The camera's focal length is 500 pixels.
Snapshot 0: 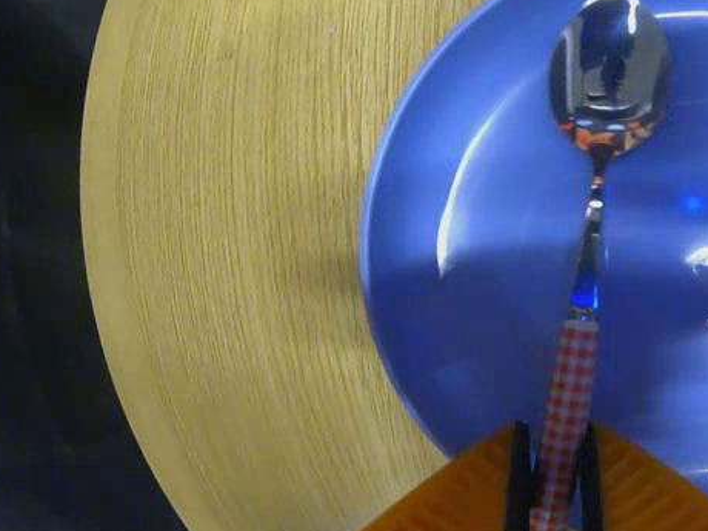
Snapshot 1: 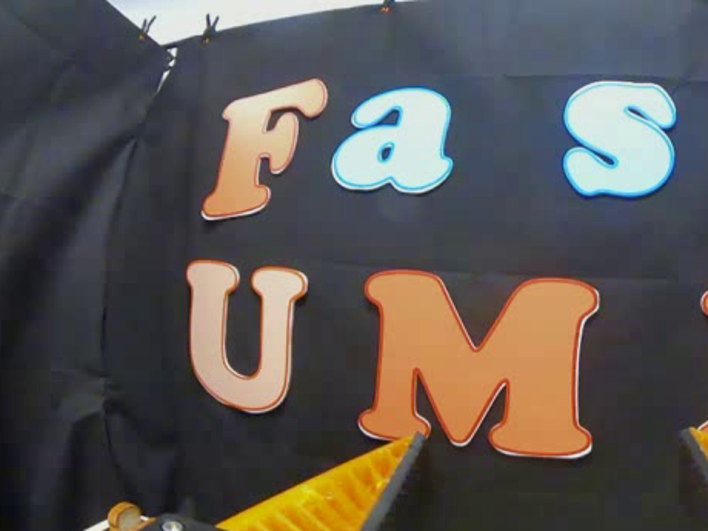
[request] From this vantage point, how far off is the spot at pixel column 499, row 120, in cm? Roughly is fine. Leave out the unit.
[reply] 76
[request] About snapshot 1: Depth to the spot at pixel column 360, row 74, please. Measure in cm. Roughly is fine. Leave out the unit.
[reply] 91
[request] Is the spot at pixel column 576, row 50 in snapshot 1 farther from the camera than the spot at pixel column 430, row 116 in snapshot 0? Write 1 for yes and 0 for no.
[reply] 1
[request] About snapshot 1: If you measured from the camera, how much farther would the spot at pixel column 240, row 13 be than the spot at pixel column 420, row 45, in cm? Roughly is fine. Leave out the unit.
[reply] 30
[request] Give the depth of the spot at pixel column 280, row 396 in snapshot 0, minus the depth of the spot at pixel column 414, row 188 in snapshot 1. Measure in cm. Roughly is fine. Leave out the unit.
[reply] -57
